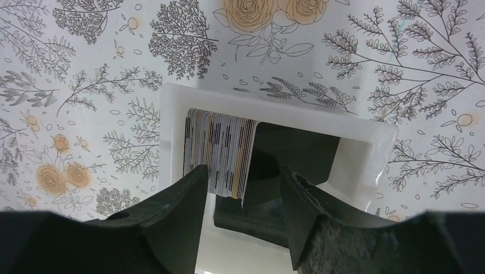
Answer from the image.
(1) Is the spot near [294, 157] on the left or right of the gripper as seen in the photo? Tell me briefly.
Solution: right
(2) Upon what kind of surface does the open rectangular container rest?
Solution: The container rests on a surface decorated with a floral and leaf pattern.
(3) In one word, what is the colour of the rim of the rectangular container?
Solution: White
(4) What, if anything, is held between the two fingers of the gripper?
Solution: Nothing appears to be held between the gripper's fingers, which are open.
